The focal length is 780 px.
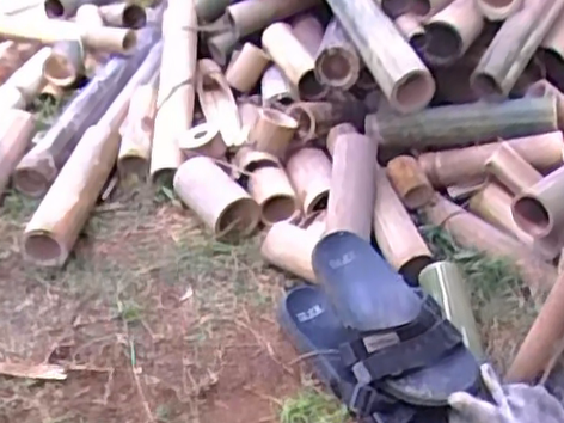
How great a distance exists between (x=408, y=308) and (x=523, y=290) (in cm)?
16.5

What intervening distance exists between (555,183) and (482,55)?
0.281m

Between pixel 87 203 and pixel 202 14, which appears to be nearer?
pixel 87 203

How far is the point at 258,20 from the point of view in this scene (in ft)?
5.207

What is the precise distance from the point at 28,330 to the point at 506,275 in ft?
2.053

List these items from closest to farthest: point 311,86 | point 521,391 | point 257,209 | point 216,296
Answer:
point 521,391
point 216,296
point 257,209
point 311,86

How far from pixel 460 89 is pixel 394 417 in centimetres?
54.4

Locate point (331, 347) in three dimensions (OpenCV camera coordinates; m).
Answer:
(0.060, 0.163, 0.953)

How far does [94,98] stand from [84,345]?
63.8cm

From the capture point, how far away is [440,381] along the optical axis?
0.899 meters

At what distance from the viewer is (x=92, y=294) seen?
1038 mm

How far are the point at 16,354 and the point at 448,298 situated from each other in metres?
0.523

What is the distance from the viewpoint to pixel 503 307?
3.437ft

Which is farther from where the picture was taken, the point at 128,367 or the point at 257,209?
the point at 257,209

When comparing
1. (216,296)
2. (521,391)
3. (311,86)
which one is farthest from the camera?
(311,86)

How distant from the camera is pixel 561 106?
1.226 meters

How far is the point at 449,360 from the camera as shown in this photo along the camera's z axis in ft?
2.978

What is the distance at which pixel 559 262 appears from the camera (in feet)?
3.392

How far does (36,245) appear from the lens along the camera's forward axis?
1.071 metres

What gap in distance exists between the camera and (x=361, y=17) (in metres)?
1.186

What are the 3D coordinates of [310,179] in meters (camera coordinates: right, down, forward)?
(0.044, -0.050, 1.219)

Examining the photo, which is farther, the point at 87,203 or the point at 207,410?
the point at 87,203

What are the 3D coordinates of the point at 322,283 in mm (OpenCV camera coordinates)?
(51, 93, 1012)
